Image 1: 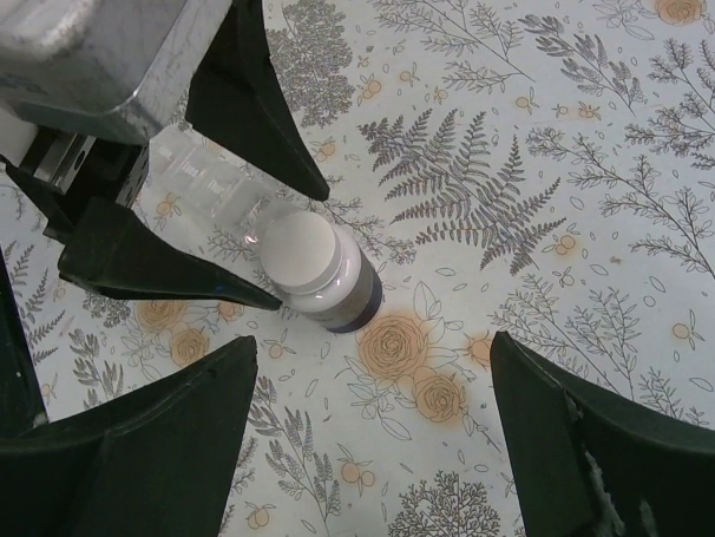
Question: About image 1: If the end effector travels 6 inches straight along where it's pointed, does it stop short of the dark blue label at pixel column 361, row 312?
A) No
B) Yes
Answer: A

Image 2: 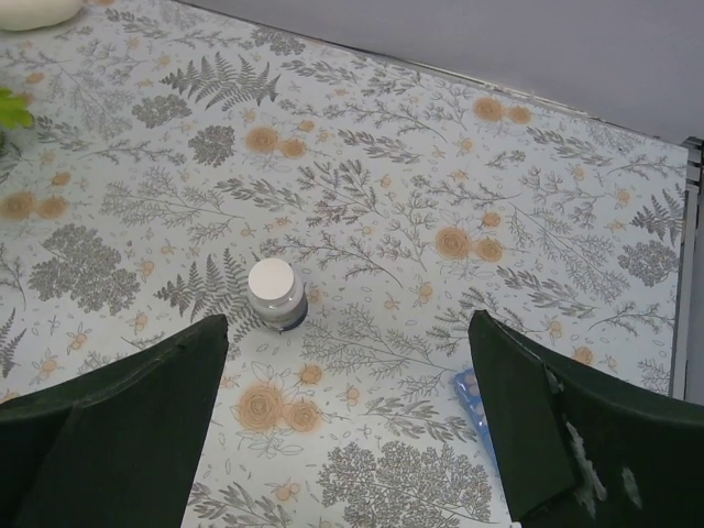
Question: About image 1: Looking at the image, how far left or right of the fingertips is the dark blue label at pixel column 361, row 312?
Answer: left 0.3 inches

